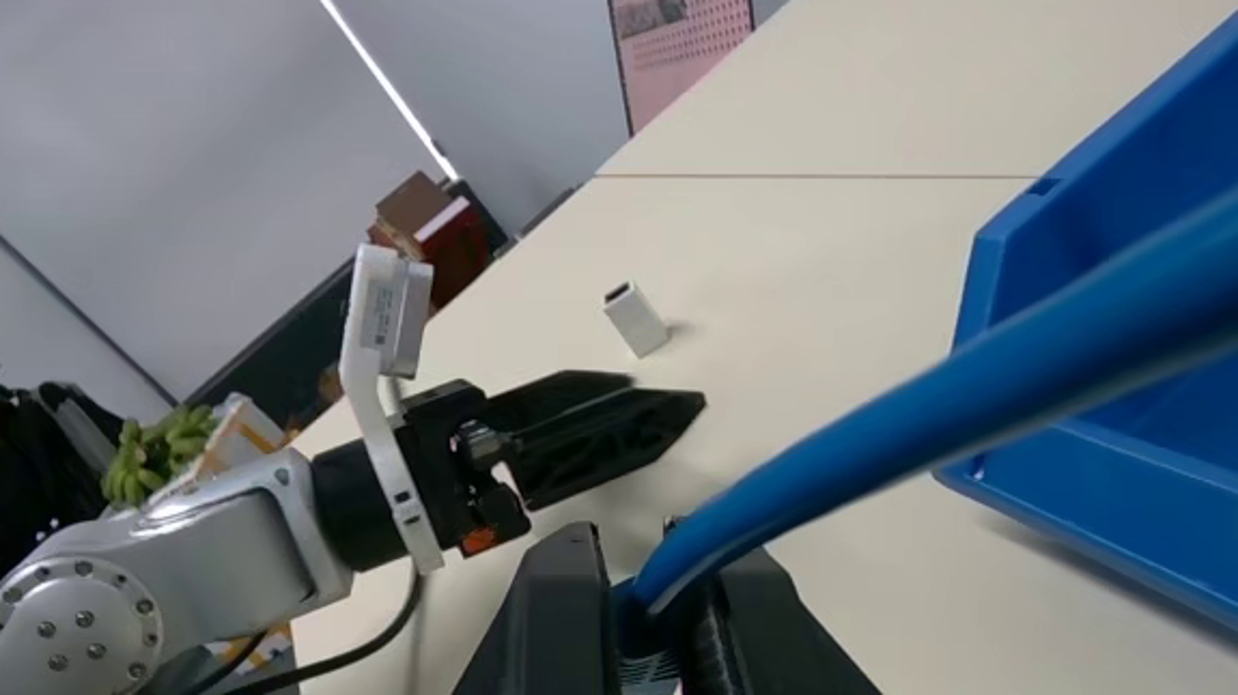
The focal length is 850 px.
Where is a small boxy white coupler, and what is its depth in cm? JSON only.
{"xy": [634, 315], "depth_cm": 41.4}
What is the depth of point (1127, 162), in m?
0.19
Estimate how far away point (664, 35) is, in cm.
94.5
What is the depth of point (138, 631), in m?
0.27
